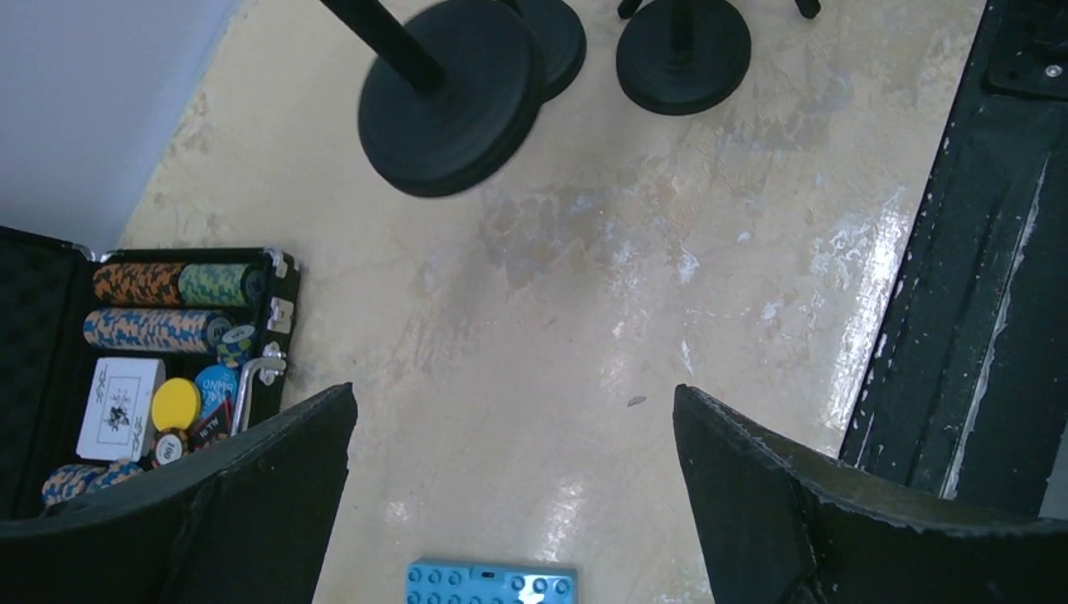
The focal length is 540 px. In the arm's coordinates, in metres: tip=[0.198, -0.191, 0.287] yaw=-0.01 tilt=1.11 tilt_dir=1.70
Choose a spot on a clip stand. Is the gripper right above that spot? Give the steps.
Clip stand: at (454, 84)
Where the gripper would land: (625, 428)
Offset right in the picture ≈ -0.057 m
Offset up in the picture ≈ 0.161 m
Picture right, in the arm's axes = (cos(yaw), sin(yaw)) = (cos(-0.01), sin(-0.01)) = (1.000, -0.010)
Picture up, in the arm's axes = (-sin(yaw), cos(yaw)) = (0.010, 1.000)
Move = offset right · picture right + offset up · picture up = -0.057 · (1.000, -0.010) + 0.161 · (0.010, 1.000) = (-0.055, 0.162) m
Goal = tip + move = (0.198, -0.191) + (-0.055, 0.162) = (0.143, -0.029) m
Distance to move = √((-0.055)² + 0.162²) = 0.171 m
Lined up (within 0.02 m)? 0.171 ≥ 0.02, so no
